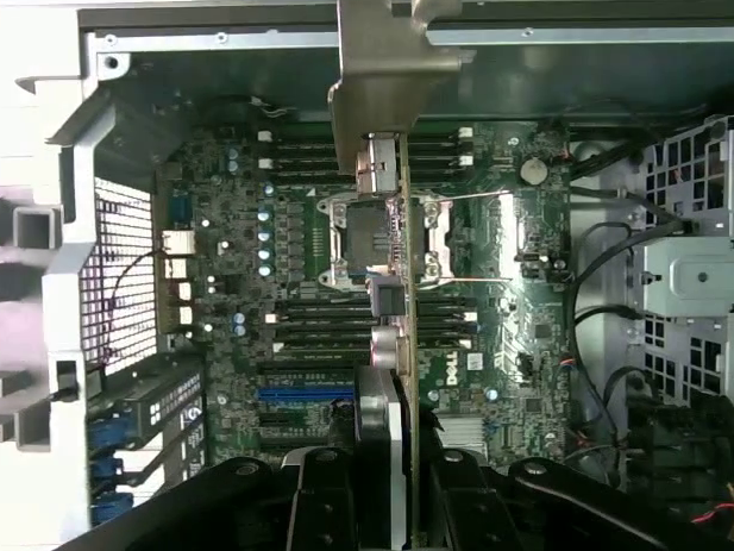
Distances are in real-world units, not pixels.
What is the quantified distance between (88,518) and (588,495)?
225 millimetres

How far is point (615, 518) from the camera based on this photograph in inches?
3.28

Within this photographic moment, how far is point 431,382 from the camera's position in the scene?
1.194 ft

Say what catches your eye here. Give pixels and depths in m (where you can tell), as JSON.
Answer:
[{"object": "gpu", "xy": [395, 288]}, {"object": "CPU socket", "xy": [357, 235], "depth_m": 0.357}]

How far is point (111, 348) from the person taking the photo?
261 millimetres

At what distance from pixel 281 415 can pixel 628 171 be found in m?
0.340

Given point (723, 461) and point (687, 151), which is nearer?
point (723, 461)

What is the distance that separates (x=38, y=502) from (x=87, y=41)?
0.376 metres

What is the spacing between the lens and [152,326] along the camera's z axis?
319 millimetres

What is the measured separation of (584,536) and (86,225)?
23.6cm

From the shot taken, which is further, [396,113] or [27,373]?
[27,373]

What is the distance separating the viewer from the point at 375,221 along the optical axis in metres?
0.357

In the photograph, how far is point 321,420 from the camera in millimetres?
364

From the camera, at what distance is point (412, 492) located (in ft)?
0.383

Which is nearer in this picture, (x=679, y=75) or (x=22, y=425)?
(x=679, y=75)

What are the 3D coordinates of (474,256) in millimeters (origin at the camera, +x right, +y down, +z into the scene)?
(82, -15, 361)

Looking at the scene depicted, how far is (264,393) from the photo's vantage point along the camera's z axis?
360 millimetres

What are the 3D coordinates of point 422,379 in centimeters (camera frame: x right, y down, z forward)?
(4.3, 8.0, 36.4)
